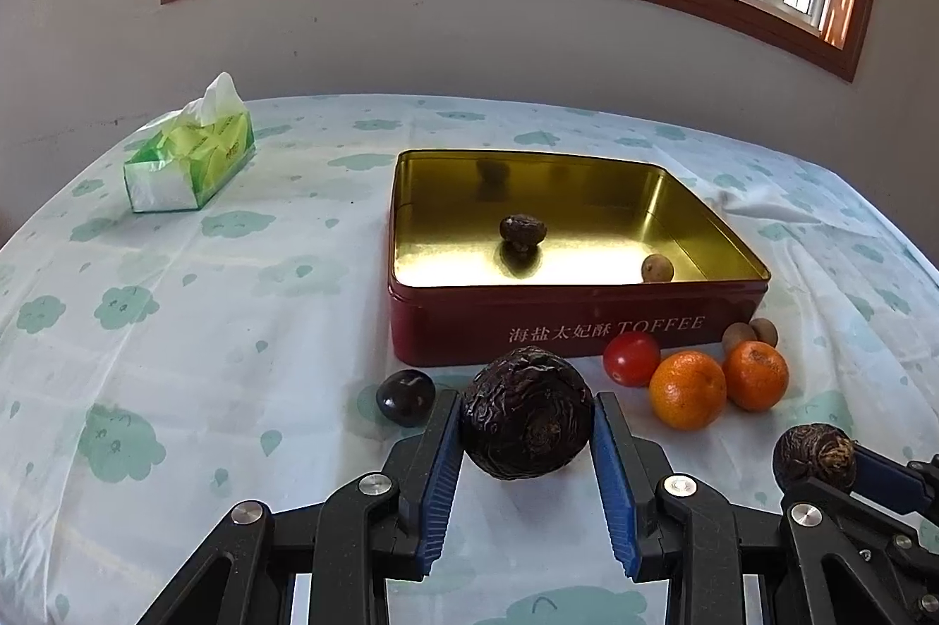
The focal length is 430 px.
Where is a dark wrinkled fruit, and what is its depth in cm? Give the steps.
Pixel: (529, 405)
Edges: (465, 449), (584, 382)
Size in pixels = √((584 − 465)² + (449 − 382)²) = 137 px
Physical size ≈ 3.7 cm
Distance = focal length × physical size / size in pixels = 430 × 3.7 / 137 = 11.6 cm
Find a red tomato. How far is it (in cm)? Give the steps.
Pixel: (631, 358)
Edges: (602, 359), (660, 359)
Size in pixels = 660 − 602 = 58 px
Physical size ≈ 3.1 cm
Distance = focal length × physical size / size in pixels = 430 × 3.1 / 58 = 23.0 cm
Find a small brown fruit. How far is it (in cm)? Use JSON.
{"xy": [655, 268], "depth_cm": 29.4}
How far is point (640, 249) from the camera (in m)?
0.349
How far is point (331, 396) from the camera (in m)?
0.194
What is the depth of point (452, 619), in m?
0.125
